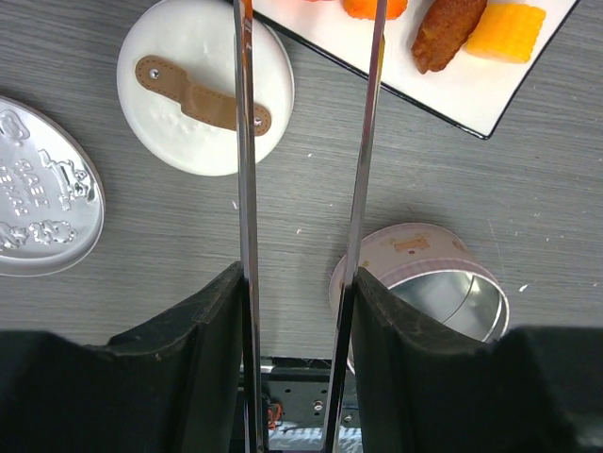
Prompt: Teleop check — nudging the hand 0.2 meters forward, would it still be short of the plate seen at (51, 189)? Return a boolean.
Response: false

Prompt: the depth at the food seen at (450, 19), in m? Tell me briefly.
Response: The camera is separated from the food seen at (450, 19) by 0.212 meters.

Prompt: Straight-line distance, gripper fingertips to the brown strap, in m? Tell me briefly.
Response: Distance from the claw tips to the brown strap is estimated at 0.144 meters.

